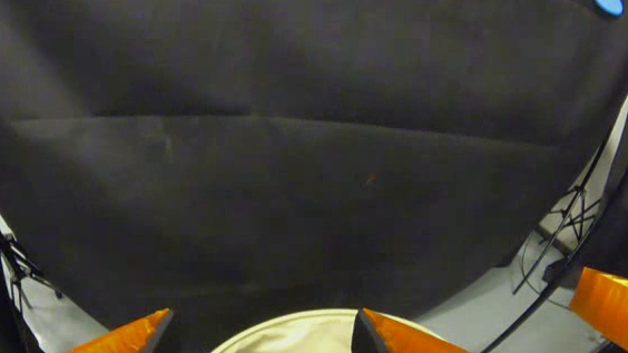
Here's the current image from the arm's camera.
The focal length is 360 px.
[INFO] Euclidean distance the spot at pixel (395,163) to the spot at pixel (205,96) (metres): 0.32
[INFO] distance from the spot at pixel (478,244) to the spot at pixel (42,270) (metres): 0.90
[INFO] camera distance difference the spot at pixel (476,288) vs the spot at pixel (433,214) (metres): 0.38
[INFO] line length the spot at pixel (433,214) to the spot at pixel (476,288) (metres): 0.59
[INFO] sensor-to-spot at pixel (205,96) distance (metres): 0.43
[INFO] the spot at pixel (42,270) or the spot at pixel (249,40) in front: spot at pixel (249,40)
